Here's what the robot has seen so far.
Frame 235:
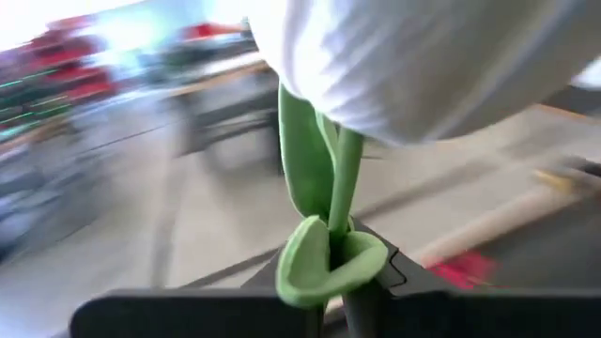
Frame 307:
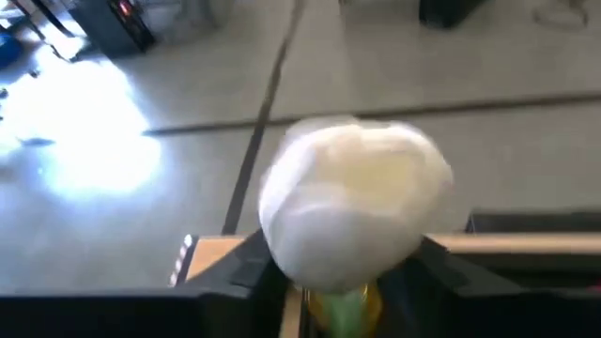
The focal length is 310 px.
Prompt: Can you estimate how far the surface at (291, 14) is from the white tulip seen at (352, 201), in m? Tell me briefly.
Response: Roughly 2.67 meters in a straight line.

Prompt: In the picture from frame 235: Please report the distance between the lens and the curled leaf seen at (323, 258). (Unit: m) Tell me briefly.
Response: The curled leaf seen at (323, 258) sits about 0.07 meters away.

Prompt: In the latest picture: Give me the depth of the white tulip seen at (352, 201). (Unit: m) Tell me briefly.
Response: Estimated at 0.07 meters.

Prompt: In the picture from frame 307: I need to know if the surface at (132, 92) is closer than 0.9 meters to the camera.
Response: Nope.

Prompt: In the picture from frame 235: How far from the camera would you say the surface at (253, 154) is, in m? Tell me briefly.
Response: It's 2.90 meters away.

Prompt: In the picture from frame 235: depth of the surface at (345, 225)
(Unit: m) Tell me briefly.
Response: It's about 0.09 meters away.

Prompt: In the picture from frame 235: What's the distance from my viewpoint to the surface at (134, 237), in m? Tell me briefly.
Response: Somewhere near 2.20 meters.

